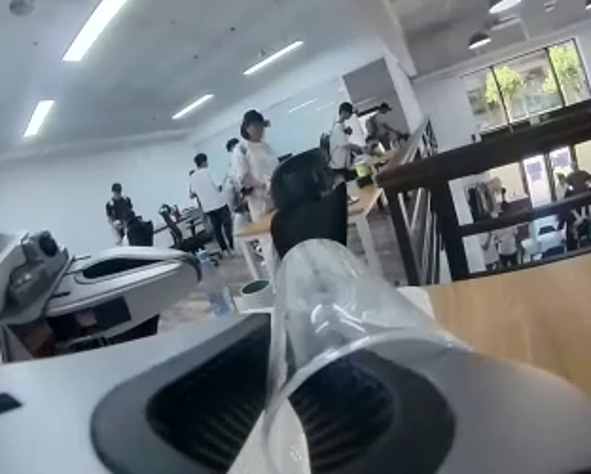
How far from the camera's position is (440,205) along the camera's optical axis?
0.818 metres

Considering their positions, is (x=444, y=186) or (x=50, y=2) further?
(x=50, y=2)

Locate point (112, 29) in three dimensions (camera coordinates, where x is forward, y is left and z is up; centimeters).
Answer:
(275.4, 249.0, 269.2)

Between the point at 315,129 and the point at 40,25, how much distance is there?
472.7cm

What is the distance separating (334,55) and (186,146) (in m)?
4.029

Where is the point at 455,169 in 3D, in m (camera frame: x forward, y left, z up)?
(0.750, -0.462, 0.177)

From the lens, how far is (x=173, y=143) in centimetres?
619.7

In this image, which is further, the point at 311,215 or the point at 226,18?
the point at 226,18

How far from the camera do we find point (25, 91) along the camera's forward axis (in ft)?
10.095

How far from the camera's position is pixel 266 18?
393.8 cm

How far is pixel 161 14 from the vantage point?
2.890 metres

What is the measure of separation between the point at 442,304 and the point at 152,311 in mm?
644

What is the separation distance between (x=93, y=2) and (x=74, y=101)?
9.131 ft

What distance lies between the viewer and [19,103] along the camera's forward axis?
3.285m

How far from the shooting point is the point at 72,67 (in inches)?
123.81

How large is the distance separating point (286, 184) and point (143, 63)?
4842mm

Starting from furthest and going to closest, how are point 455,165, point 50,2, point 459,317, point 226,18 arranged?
point 226,18
point 50,2
point 455,165
point 459,317

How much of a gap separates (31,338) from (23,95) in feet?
18.615

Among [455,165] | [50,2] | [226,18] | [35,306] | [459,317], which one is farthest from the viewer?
[226,18]

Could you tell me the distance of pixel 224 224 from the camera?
4668 millimetres

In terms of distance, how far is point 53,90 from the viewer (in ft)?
11.333

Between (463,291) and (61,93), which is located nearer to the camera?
(463,291)

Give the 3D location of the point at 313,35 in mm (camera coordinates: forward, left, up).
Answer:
(4832, -413, 4020)
